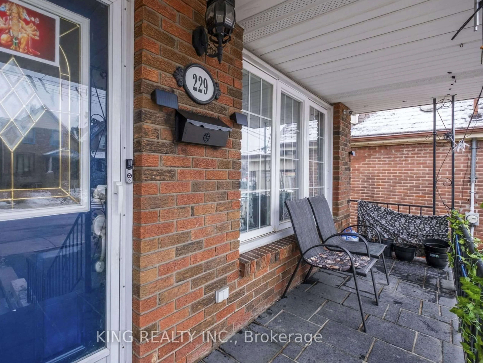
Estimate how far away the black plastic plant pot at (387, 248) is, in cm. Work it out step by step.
Edge pixels: (387, 237), (386, 256)
Physical size ≈ 29.3 cm
Size in the image = √((387 - 386)² + (256 - 237)²) = 19 px
Focal length ≈ 250 px
Depth = focal length × physical size / size in the image = 250 × 29.3 / 19 = 385.5 cm
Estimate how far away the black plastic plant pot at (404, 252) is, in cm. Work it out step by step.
Edge pixels: (393, 247), (417, 247)
Physical size ≈ 35.4 cm
Size in the image = 417 - 393 = 24 px
Depth = focal length × physical size / size in the image = 250 × 35.4 / 24 = 368.8 cm
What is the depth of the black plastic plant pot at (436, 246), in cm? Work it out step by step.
Edge pixels: (423, 246), (450, 246)
Physical size ≈ 37.3 cm
Size in the image = 450 - 423 = 27 px
Depth = focal length × physical size / size in the image = 250 × 37.3 / 27 = 345.4 cm
